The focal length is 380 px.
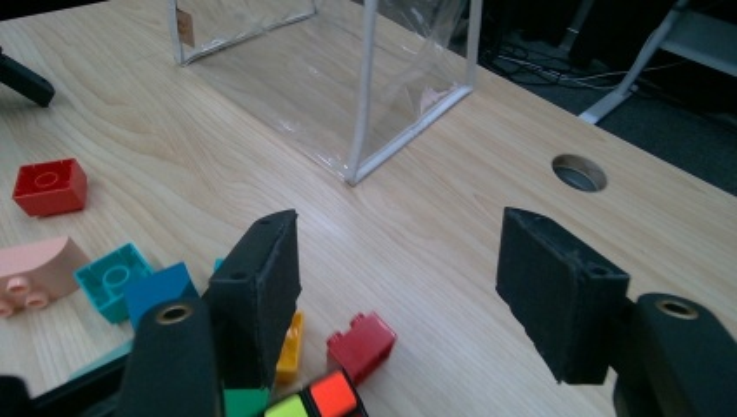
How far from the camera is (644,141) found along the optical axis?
1.49 metres

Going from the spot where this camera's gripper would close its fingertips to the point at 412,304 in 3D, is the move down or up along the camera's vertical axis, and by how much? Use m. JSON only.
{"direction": "down", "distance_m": 0.054}

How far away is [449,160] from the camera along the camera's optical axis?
0.33 metres

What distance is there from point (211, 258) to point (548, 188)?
0.892 ft

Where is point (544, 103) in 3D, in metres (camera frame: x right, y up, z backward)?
(0.192, 0.114, -0.409)

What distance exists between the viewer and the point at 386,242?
26.9cm

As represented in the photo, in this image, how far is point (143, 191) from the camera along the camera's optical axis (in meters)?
0.28

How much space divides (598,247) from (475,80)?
0.23 m

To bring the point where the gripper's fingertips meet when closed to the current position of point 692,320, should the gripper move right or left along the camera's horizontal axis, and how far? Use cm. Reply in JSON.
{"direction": "right", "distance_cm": 4.2}

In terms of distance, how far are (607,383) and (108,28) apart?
0.57m

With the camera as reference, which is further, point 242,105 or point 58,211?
point 242,105

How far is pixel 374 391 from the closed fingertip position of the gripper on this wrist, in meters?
0.13

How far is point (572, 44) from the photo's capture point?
183.6cm

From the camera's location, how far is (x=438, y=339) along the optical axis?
22.6 centimetres

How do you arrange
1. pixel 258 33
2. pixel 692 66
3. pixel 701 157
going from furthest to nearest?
pixel 692 66 > pixel 701 157 > pixel 258 33

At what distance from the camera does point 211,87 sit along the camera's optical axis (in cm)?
37.2

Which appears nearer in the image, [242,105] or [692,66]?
[242,105]

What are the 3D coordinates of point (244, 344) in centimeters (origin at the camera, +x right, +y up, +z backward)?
(-2.2, -2.5, -6.8)

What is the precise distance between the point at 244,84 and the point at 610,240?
1.173 feet

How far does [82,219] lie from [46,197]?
0.03 metres

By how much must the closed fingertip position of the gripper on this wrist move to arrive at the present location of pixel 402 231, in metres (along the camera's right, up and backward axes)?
(0.016, -0.011, -0.164)

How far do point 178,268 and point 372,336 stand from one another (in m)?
0.11

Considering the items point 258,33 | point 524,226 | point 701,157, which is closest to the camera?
point 524,226

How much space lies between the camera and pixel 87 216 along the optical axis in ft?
0.85

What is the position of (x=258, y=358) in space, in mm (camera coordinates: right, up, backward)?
(-20, -28, -69)

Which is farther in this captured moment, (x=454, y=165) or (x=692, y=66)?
(x=692, y=66)

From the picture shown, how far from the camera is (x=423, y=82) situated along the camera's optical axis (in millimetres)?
411
